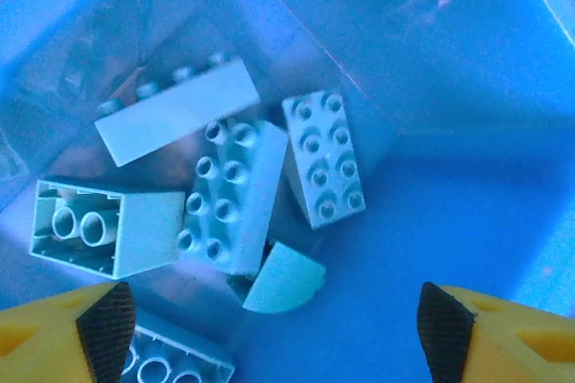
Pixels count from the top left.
Which of right or left would make the claim 'the small blue brick at (163,116) isn't on the gripper's ___' the truth, judging by the camera view?
Answer:
Right
Sorting the image centre and the bin at (448,30) by x descending, which comes first, the centre or the object?
Answer:
The object
Would the NumPy slice img[:, img.shape[1] // 2:] include the small blue brick at (163,116)?
Answer:
No
